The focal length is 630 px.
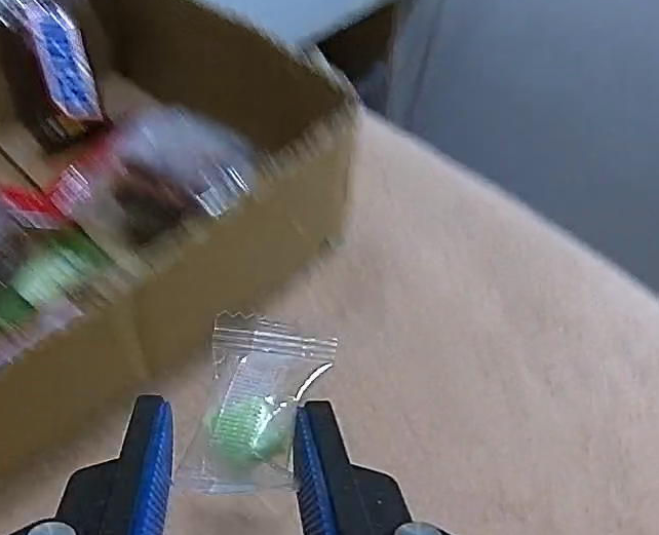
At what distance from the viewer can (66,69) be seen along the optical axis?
0.831 feet

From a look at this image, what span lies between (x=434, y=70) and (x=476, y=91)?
6.5cm

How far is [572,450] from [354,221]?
0.409 ft

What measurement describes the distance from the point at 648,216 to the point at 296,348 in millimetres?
631

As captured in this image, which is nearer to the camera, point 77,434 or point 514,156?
point 77,434

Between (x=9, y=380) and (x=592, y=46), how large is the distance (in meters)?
0.639

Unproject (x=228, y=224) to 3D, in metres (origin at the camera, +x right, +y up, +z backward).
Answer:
(-0.030, 0.013, -0.184)

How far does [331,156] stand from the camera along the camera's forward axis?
0.210 metres

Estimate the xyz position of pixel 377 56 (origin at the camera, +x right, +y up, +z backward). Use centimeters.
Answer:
(6.7, 26.9, -78.3)

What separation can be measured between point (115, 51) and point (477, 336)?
0.228 metres

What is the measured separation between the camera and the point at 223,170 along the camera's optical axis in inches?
8.48

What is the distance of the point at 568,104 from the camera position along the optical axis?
66.5 cm

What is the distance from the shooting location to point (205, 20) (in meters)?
0.250

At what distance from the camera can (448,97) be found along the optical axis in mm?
784

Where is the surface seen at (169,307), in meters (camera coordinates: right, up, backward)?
(-0.049, -0.012, -0.188)

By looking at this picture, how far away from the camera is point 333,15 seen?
60.8cm

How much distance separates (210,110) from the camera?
10.90 inches

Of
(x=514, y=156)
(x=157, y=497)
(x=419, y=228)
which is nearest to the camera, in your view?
(x=157, y=497)

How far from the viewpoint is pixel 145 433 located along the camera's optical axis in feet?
0.337

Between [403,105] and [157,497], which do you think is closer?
[157,497]

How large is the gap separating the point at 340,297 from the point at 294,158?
0.208ft

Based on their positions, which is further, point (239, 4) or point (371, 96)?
point (371, 96)

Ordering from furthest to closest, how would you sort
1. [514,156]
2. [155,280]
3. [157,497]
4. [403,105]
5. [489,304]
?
[403,105] > [514,156] > [489,304] > [155,280] > [157,497]
